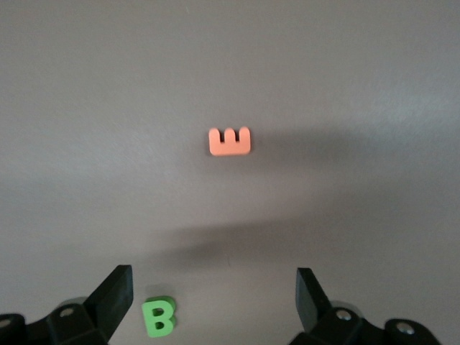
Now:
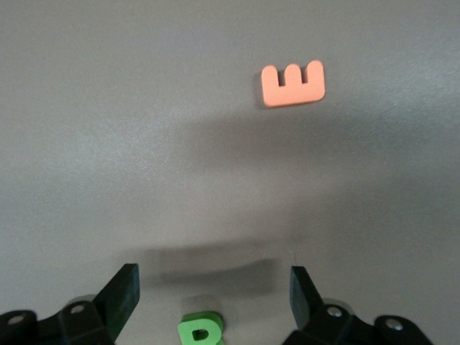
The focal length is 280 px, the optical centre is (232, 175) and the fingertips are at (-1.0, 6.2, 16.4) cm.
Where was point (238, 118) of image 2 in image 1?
[193, 161]
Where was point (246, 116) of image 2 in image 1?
[199, 160]
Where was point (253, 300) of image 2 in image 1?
[199, 287]
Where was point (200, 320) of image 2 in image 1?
[158, 301]
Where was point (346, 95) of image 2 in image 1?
[267, 151]
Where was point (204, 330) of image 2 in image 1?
[161, 308]
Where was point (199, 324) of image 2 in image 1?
[157, 304]
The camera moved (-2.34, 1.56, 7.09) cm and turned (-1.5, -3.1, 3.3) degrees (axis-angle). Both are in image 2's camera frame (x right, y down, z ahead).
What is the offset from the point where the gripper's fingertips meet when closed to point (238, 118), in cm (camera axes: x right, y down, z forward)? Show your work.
Same point in image 1: (193, 161)
Lens distortion: small
Without the rotation = (193, 161) rotated by (1.5, 3.1, -3.3) degrees = (207, 156)
Parallax in y = 156 − 118 = 38 px
Pixels from centre = 156 − 175 = -19 px
Depth = (focal length × move down − pixels from centre × move ahead) ÷ parallax = (280 × 1.56 − (-19) × 7.09) ÷ 38 = (436.8 − (-134.71)) ÷ 38 = 571.51 ÷ 38 = 15.0 cm
Right of the camera = (x − centre x) × depth ÷ focal length = (238 − 232) × 15.0 ÷ 280 = 0.3 cm
Down from the camera = (y − centre y) × depth ÷ focal length = (118 − 175) × 15.0 ÷ 280 = -3.1 cm
From the fingertips = (right, down, depth) − fingertips = (0.3, -3.1, 15.0) − (-1.0, 6.2, 16.4) = (1.3, -9.3, -1.4) cm
Would the fingertips close on that exact spot? no
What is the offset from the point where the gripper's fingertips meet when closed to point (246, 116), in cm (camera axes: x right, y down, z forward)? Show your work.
Same point in image 1: (199, 160)
Lens distortion: small
Without the rotation = (199, 160) rotated by (1.5, 3.1, -3.3) degrees = (213, 154)
Parallax in y = 154 − 116 = 38 px
Pixels from centre = 154 − 175 = -21 px
Depth = (focal length × move down − pixels from centre × move ahead) ÷ parallax = (280 × 1.56 − (-21) × 7.09) ÷ 38 = (436.8 − (-148.89)) ÷ 38 = 585.69 ÷ 38 = 15.4 cm
Right of the camera = (x − centre x) × depth ÷ focal length = (246 − 232) × 15.4 ÷ 280 = 0.8 cm
Down from the camera = (y − centre y) × depth ÷ focal length = (116 − 175) × 15.4 ÷ 280 = -3.2 cm
From the fingertips = (right, down, depth) − fingertips = (0.8, -3.2, 15.4) − (-1.0, 6.2, 16.4) = (1.8, -9.4, -1.0) cm
Would the fingertips close on that exact spot? no
